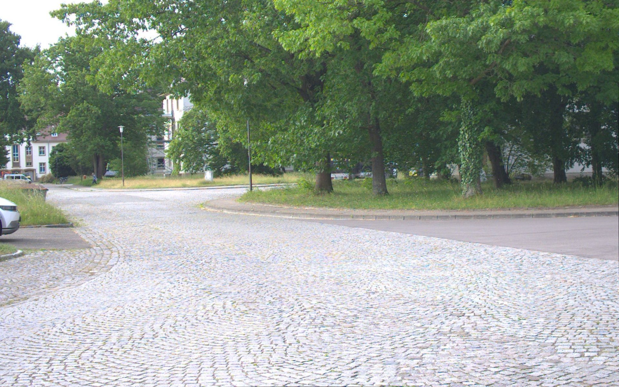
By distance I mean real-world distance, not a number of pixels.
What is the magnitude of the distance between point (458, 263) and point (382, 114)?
19.4 metres

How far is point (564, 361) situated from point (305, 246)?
12.3 metres

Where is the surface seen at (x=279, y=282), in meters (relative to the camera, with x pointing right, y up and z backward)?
(-0.36, -1.20, -14.35)

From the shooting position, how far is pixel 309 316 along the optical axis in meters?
10.7

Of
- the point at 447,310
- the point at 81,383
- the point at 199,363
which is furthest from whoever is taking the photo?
the point at 447,310

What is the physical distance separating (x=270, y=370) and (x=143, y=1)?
2982cm

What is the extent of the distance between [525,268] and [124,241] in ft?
38.7

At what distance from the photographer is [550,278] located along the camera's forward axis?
526 inches

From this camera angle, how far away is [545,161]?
4491cm

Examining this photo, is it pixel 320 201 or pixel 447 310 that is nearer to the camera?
pixel 447 310

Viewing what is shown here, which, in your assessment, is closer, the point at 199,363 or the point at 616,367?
the point at 616,367

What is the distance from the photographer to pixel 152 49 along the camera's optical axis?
4176cm

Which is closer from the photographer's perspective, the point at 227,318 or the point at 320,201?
the point at 227,318

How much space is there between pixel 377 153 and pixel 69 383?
36.2 m

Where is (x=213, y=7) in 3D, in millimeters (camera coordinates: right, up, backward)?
(-3029, 5825, -35593)

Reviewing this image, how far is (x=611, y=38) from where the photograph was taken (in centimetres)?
2834

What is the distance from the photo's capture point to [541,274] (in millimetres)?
13886

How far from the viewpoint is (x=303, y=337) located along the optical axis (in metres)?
9.59

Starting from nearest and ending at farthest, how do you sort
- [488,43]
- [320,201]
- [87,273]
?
1. [87,273]
2. [488,43]
3. [320,201]

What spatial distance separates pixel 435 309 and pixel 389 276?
3671 mm

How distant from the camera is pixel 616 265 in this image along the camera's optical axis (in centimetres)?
1453

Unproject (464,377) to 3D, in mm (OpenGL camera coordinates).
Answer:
(1090, -1294, -7673)

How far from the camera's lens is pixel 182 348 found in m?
9.05
